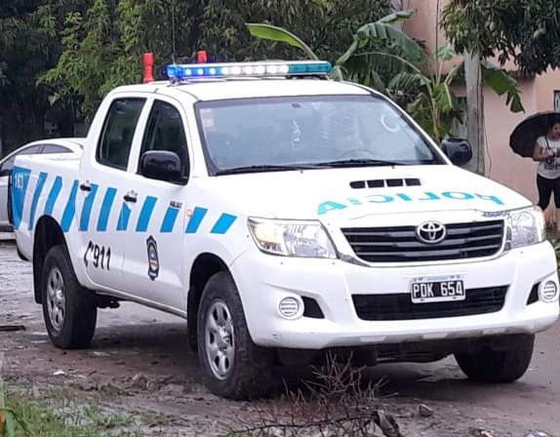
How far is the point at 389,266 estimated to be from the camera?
7.37 m

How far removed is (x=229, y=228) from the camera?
25.3 feet

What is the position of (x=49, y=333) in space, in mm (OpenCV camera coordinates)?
(-1792, 897, 10492)

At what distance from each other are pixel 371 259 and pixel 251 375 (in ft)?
3.26

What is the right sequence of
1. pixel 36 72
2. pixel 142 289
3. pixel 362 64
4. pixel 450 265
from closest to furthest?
pixel 450 265, pixel 142 289, pixel 362 64, pixel 36 72

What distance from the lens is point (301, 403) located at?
718 cm

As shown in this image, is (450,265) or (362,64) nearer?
(450,265)

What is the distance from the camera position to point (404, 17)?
1795 centimetres

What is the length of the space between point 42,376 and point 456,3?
23.2 ft

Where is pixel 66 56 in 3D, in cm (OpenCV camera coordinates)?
(-378, -288, 2392)

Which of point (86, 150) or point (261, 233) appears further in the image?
point (86, 150)

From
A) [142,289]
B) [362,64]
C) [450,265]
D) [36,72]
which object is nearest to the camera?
[450,265]

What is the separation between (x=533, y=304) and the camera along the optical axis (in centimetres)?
782

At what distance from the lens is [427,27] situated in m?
22.2

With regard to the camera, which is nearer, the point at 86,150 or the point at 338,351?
the point at 338,351

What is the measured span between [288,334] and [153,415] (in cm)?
88

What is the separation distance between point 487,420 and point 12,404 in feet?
8.53

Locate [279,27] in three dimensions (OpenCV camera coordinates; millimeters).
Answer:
(-3, -2933, 20672)

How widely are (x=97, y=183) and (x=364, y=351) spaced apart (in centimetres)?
295

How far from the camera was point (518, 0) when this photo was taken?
516 inches

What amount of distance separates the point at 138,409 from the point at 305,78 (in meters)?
3.10

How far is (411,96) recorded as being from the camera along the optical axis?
61.5ft

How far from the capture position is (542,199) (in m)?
17.8
